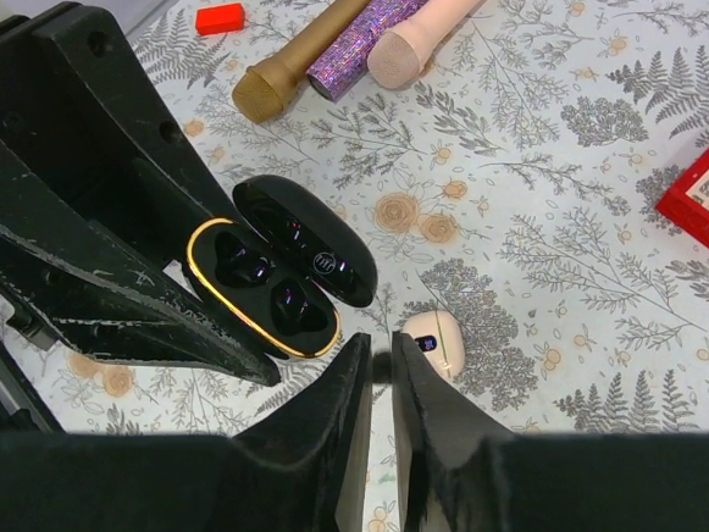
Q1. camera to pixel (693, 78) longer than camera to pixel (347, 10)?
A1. no

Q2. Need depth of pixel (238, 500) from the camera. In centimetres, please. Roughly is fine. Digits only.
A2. 4

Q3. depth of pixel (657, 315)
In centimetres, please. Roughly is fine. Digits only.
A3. 39

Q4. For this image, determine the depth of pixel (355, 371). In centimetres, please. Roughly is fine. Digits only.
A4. 11

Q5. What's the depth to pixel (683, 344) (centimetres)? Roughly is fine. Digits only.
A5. 38

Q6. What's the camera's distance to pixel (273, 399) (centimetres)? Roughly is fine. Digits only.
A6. 43

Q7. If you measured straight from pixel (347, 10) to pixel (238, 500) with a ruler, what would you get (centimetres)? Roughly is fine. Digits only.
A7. 55

